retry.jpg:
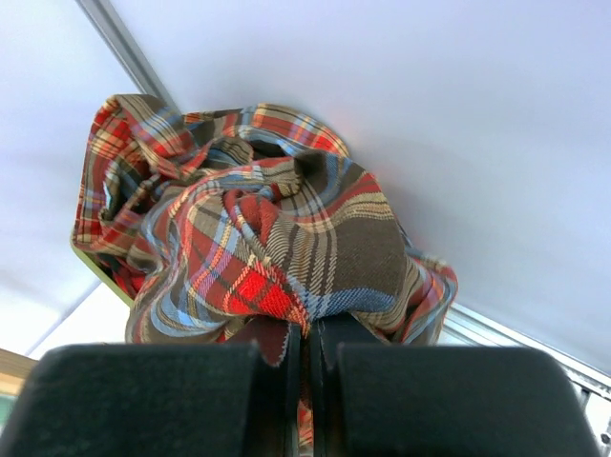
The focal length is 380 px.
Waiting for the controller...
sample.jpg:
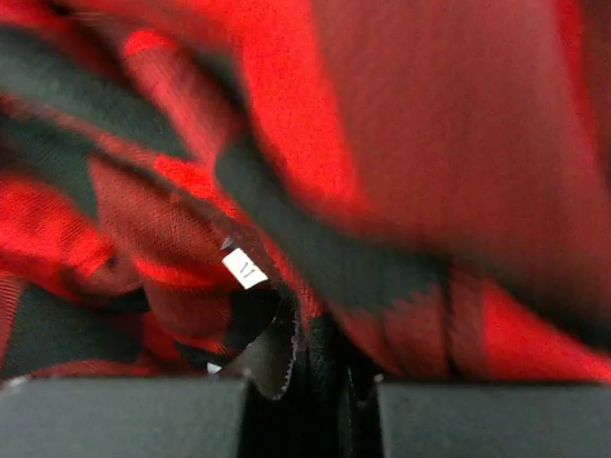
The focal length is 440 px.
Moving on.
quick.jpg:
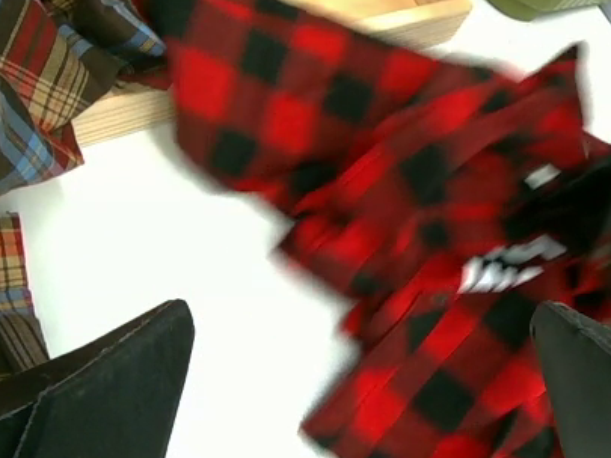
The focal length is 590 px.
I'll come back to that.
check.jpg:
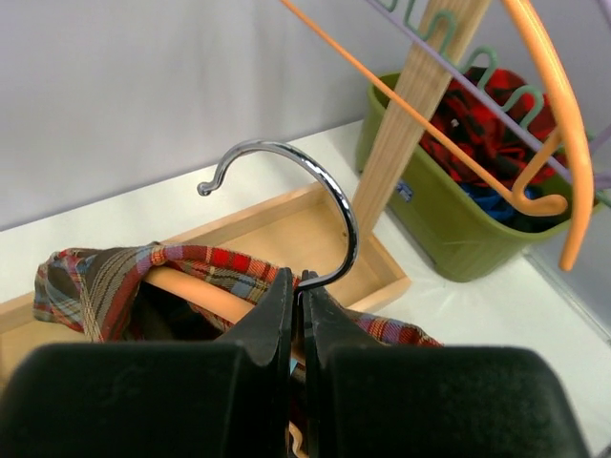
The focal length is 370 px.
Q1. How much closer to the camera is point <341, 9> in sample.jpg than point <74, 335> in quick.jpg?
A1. 309 mm

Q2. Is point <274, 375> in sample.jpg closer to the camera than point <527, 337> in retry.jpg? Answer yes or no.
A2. yes

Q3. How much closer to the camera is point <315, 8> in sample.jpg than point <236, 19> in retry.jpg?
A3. 281 mm

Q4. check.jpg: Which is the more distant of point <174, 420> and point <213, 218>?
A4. point <213, 218>

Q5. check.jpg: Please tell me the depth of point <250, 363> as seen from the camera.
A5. around 40 mm

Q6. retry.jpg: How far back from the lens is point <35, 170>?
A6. around 526 mm

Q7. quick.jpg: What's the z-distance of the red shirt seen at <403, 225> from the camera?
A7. around 410 mm

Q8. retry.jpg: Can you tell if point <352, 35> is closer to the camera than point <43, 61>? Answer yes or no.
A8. yes

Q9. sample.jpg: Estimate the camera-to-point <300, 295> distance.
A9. around 97 mm

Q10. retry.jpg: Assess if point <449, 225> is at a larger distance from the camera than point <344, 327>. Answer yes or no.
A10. yes

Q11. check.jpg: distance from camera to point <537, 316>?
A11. around 611 mm

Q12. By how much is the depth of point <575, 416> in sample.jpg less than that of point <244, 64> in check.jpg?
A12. 555 mm

